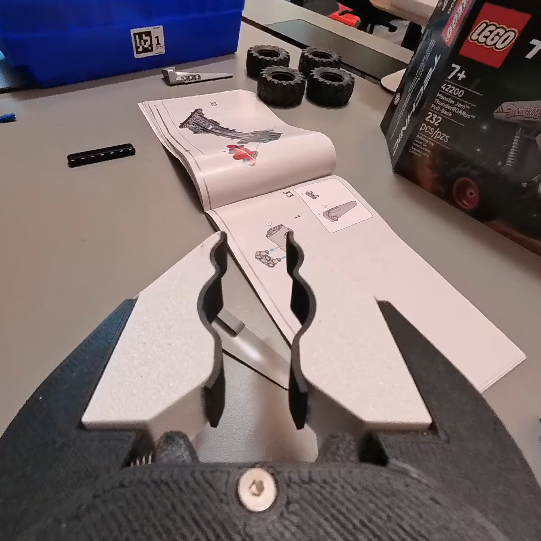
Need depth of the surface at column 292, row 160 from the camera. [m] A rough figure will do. approximately 0.27 m
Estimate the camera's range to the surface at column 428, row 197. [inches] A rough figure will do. approximately 12 in
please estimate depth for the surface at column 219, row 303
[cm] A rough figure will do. approximately 11 cm
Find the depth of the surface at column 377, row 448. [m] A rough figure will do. approximately 0.06 m
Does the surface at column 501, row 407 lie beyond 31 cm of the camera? no
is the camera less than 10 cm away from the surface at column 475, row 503 yes
